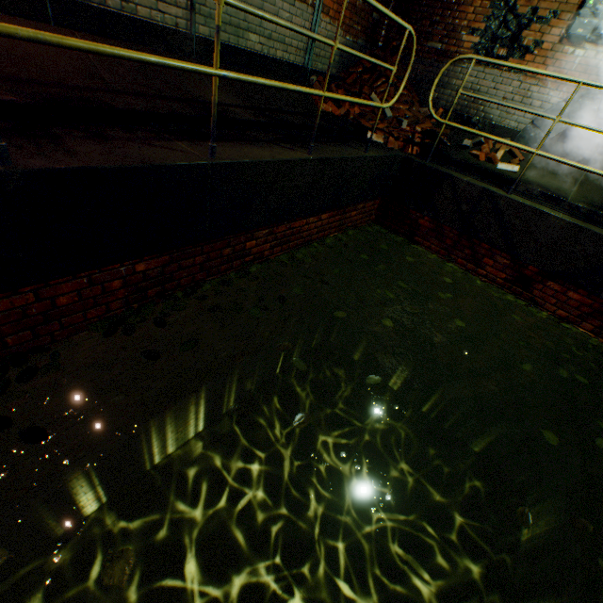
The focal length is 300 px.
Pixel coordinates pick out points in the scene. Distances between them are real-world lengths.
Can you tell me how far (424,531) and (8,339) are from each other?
6203 millimetres

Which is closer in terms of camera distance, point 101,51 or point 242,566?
point 101,51

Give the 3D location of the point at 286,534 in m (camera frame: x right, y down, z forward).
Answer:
(-0.23, 3.72, 4.81)

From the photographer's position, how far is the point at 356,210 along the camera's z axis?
4832 millimetres

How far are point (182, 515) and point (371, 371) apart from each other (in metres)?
4.41

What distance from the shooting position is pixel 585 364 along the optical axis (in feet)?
14.0

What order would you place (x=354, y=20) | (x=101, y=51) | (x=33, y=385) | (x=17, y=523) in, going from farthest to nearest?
(x=354, y=20) > (x=17, y=523) > (x=33, y=385) > (x=101, y=51)

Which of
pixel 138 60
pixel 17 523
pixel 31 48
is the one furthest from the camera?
pixel 17 523

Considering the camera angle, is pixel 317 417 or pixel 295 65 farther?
pixel 317 417

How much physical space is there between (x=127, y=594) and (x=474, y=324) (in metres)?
6.13

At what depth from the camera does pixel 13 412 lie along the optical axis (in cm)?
229

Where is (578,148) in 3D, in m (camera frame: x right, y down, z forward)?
(4.68, -2.59, 5.10)

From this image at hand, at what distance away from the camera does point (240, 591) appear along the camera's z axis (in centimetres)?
418

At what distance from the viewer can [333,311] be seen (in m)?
6.75

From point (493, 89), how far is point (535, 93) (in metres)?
0.68

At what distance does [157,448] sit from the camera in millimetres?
4227

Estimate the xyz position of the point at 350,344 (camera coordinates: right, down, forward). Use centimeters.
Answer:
(112, 99, 696)

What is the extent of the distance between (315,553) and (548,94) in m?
8.45

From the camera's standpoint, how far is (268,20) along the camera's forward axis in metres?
2.11

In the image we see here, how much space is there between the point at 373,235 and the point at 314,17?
3588 mm

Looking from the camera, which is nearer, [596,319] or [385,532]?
[596,319]

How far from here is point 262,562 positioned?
14.7ft

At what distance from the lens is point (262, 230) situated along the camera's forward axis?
333 centimetres
